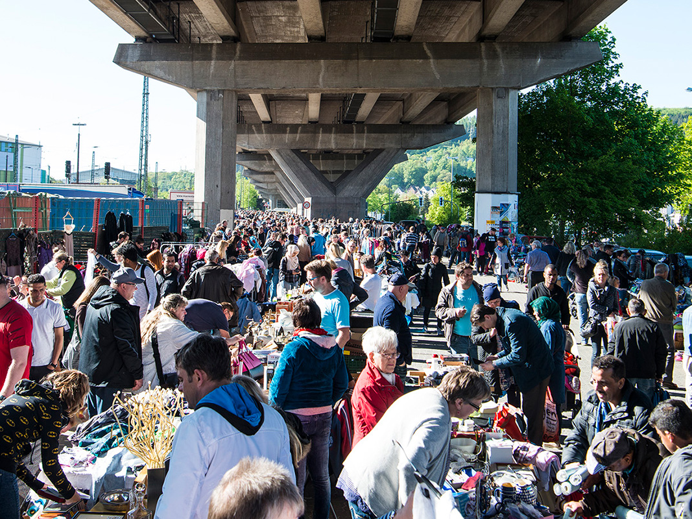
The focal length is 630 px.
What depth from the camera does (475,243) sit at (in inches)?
893

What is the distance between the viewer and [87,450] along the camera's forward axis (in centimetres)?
472

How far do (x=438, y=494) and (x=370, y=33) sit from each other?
80.9 ft

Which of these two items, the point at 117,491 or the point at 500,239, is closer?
the point at 117,491

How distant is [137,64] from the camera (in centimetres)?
2443

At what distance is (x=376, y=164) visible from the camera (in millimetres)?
47662

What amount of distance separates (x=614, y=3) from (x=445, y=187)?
169 ft

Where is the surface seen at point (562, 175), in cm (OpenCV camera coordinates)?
(1087, -421, 3098)

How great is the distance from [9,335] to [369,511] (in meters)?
3.24

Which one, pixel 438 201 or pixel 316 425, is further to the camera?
pixel 438 201

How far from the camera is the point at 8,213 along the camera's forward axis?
16724mm

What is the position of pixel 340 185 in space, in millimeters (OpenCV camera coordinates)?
(-425, -5541, 47219)

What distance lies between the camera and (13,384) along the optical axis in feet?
15.9

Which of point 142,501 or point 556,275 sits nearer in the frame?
point 142,501

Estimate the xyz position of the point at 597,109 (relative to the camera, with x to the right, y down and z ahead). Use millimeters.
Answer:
(13644, -8107, 33410)

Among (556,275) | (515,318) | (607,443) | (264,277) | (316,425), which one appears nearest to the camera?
(607,443)

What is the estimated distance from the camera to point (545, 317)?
6590mm

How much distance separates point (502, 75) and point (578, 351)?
16.4 meters

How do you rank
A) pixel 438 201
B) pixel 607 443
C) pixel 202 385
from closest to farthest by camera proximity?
pixel 202 385, pixel 607 443, pixel 438 201

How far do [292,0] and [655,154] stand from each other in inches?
873

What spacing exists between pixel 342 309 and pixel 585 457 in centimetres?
250

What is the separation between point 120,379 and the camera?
17.3ft

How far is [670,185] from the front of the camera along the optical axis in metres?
36.3
